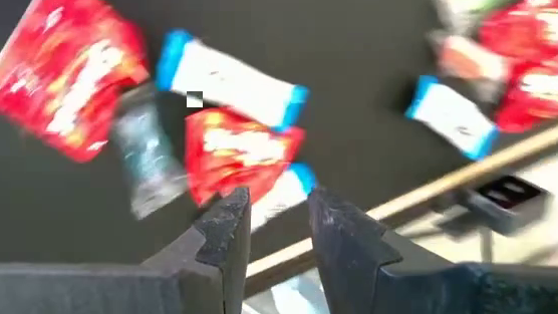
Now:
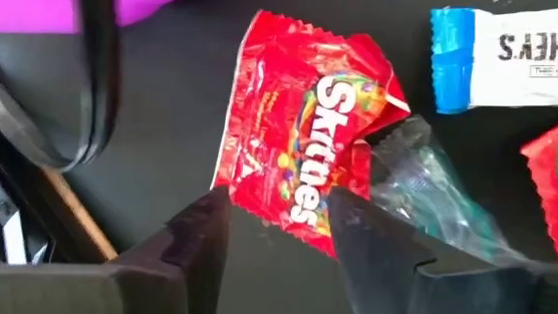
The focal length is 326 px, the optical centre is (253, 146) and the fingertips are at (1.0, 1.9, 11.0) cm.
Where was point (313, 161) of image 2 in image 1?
[76, 93]
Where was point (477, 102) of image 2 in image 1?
[175, 87]
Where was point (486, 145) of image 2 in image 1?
[175, 111]
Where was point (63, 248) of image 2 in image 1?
out of view
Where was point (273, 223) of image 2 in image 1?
[33, 129]
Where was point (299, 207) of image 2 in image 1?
[57, 121]
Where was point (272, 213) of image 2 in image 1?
[34, 122]
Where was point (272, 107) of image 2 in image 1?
[56, 47]
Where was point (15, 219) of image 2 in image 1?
out of view
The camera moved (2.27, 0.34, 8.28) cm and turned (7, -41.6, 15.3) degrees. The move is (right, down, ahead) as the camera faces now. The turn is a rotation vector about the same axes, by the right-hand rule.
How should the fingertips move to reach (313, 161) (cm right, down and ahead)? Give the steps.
Same point in image 1: (76, 93)
Lens distortion: small
Without the rotation = (76, 93) rotated by (-7, 41.6, -15.3) degrees = (325, 151)
Disparity in x = 325 - 313 = 12 px
Pixels from centre = 325 - 253 = 72 px
Depth = (focal length * move right - pixels from centre * move ahead) / disparity = (326 * 2.27 - 72 * 8.28) / 12 = (740.02 - 596.16) / 12 = 143.86 / 12 = 12.0 cm
Right of the camera = (x - centre x) * depth / focal length = (313 - 253) * 12.0 / 326 = 2.2 cm
Down from the camera = (y - centre y) * depth / focal length = (161 - 146) * 12.0 / 326 = 0.6 cm
Offset = (right, down, depth) - fingertips = (2.2, 0.6, 12.0) - (1.0, 1.9, 11.0) = (1.2, -1.3, 1.0) cm
Would the fingertips close on that exact spot? maybe
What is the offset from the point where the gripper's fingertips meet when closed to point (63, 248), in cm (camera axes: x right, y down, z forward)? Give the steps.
Same point in image 1: out of view, so can't triangulate
Depth ≈ 19.0 cm
Right of the camera = (x - centre x) * depth / focal length = (63 - 253) * 19.0 / 326 = -11.1 cm
Down from the camera = (y - centre y) * depth / focal length = (248 - 146) * 19.0 / 326 = 5.9 cm
Offset = (right, down, depth) - fingertips = (-11.1, 5.9, 19.0) - (1.0, 1.9, 11.0) = (-12.1, 4.0, 8.0) cm
Would the fingertips close on that exact spot? no
